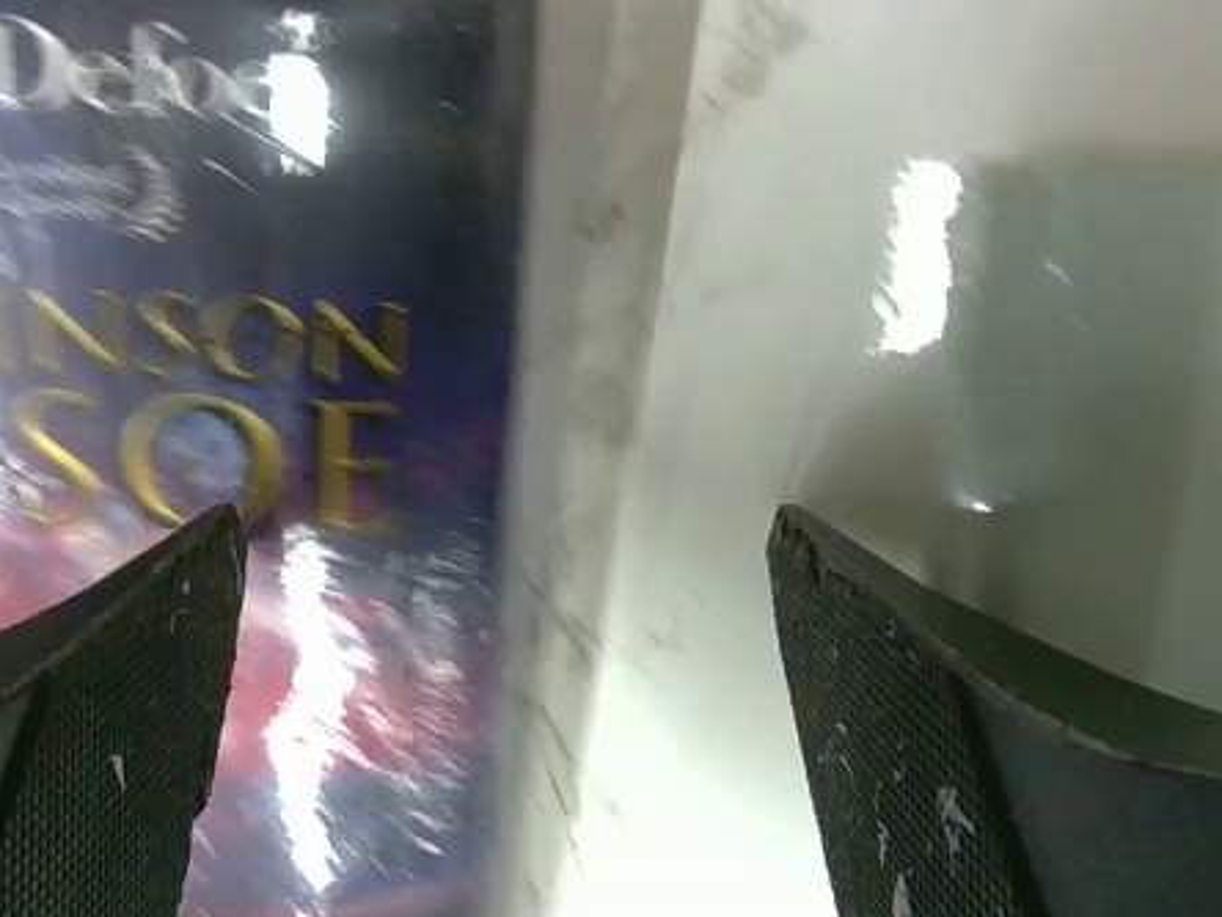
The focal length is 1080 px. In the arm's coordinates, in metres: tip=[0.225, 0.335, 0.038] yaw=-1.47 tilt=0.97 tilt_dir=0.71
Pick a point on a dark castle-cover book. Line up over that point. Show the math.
Dark castle-cover book: at (61, 238)
Going straight down, the gripper lands at: (624, 489)
Offset right in the picture ~ -0.052 m
Offset up in the picture ~ 0.040 m
Picture right, in the arm's axes = (cos(yaw), sin(yaw)) = (cos(-1.47), sin(-1.47)) = (0.101, -0.995)
Picture up, in the arm's axes = (-sin(yaw), cos(yaw)) = (0.995, 0.101)
Move = offset right * picture right + offset up * picture up = -0.052 * (0.101, -0.995) + 0.040 * (0.995, 0.101) = (0.035, 0.056) m
Target = tip + move = (0.225, 0.335) + (0.035, 0.056) = (0.260, 0.391) m
Length of the move = sqrt(0.035**2 + 0.056**2) = 0.066 m
Already lined up (within 0.02 m)? 0.066 >= 0.02, so no
